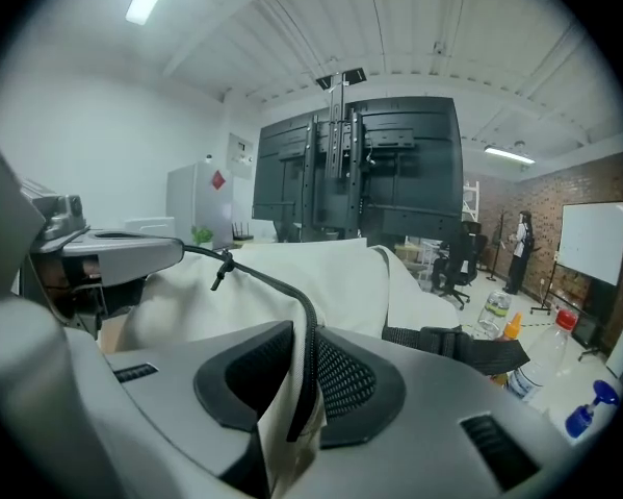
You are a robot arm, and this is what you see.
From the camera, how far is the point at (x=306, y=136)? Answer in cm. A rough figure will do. 75 cm
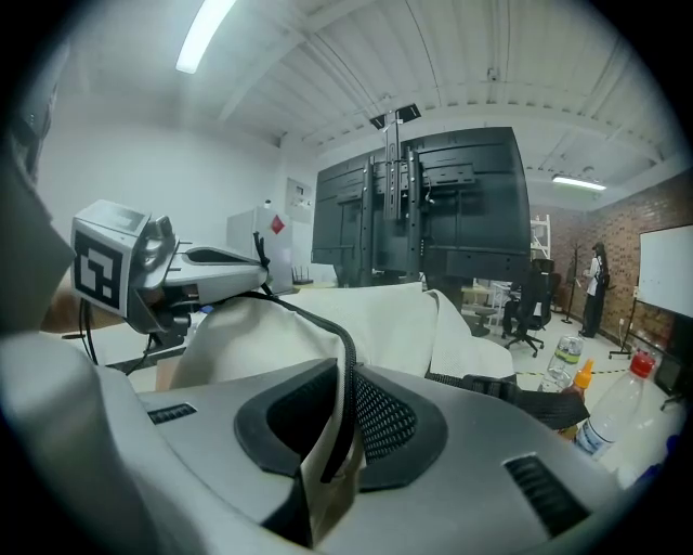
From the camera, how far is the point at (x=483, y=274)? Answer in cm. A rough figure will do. 59 cm
